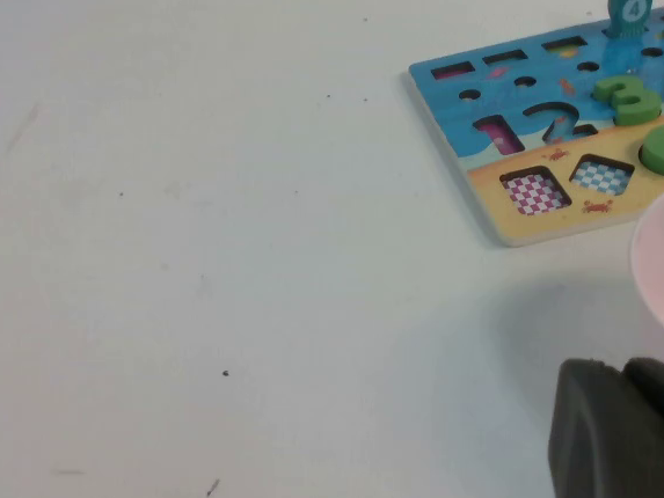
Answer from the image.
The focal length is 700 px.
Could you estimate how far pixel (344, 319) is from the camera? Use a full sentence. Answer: Measured from the camera, pixel (344, 319) is 0.306 m away.
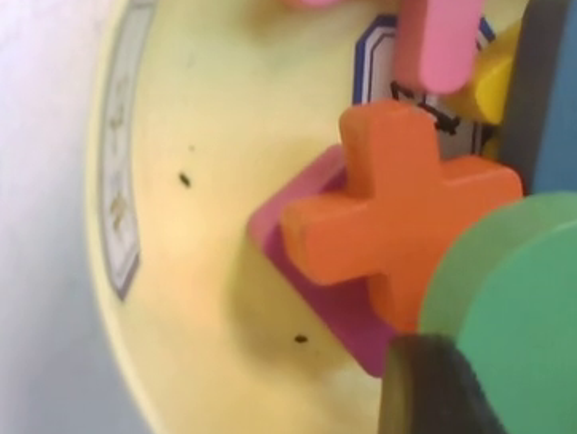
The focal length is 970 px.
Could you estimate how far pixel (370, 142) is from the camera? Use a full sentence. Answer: Measured from the camera, pixel (370, 142) is 0.135 m away.
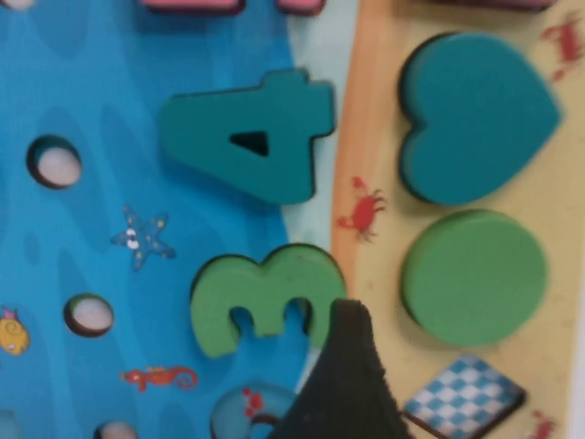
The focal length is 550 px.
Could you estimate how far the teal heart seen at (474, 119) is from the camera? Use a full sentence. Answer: Measured from the camera, the teal heart seen at (474, 119) is 0.125 m away.
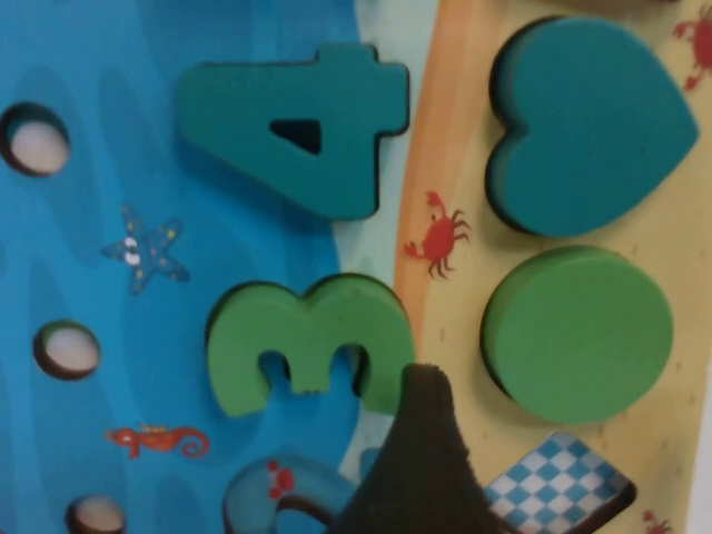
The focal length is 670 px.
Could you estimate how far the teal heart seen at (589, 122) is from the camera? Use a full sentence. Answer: Measured from the camera, the teal heart seen at (589, 122) is 0.119 m away.
